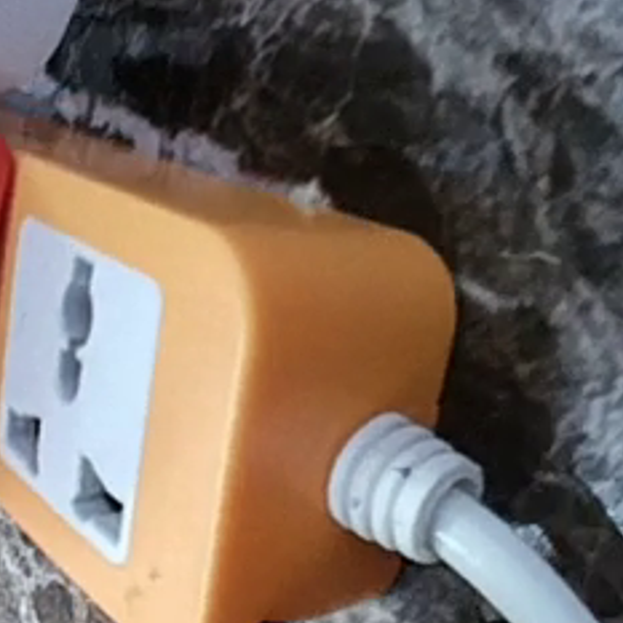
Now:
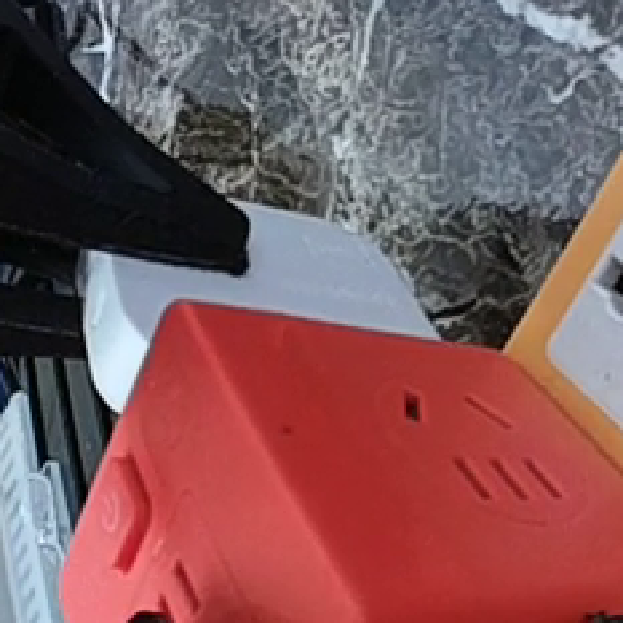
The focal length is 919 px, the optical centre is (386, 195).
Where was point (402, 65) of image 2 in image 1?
out of view
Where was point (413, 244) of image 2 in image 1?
out of view
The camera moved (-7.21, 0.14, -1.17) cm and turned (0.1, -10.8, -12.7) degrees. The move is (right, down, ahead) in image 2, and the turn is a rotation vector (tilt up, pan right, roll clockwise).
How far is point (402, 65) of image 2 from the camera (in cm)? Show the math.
Match in image 1: out of view, so can't triangulate
Depth ≈ 24.2 cm
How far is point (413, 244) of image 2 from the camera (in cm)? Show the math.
Match in image 1: out of view, so can't triangulate
Depth ≈ 22.3 cm
